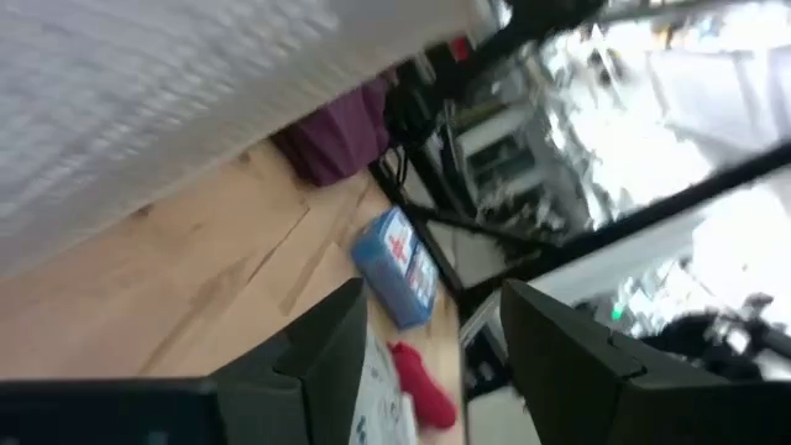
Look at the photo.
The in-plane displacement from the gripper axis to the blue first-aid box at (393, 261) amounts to 1.7 centimeters to the left and 13.9 centimeters down.
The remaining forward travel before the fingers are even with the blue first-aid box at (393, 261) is 32.1 centimeters.
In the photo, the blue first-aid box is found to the left of the gripper.
